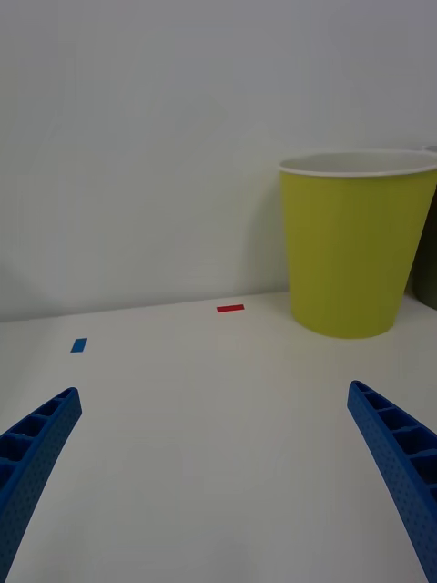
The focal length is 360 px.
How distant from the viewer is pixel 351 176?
38.3cm

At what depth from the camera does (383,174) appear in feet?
1.236

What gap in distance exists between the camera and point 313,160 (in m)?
0.551

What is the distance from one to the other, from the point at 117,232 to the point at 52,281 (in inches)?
5.92

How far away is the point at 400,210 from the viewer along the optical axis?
40.4 cm

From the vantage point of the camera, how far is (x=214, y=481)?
326mm

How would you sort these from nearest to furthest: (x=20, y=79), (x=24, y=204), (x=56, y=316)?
1. (x=20, y=79)
2. (x=24, y=204)
3. (x=56, y=316)

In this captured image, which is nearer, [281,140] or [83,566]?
[83,566]

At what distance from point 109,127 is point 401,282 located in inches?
18.25

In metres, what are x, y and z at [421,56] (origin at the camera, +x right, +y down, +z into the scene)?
(0.292, -0.341, 0.509)

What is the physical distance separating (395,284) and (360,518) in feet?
0.965

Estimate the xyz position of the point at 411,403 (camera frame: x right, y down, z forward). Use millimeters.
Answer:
(215, 121, 392)

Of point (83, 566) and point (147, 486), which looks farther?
point (147, 486)

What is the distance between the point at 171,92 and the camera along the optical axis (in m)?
0.500

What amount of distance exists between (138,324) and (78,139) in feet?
0.965

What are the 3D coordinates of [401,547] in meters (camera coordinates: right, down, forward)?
(0.138, 0.190, 0.264)

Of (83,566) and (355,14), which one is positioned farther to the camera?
(355,14)

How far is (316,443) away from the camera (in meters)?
0.355

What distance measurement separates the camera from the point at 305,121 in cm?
53.2

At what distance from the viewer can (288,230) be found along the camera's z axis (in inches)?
19.56

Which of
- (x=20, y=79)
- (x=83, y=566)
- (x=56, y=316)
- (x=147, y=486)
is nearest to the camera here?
(x=83, y=566)

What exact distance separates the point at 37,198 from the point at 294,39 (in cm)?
43.8

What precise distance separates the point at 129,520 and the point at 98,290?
1.336ft
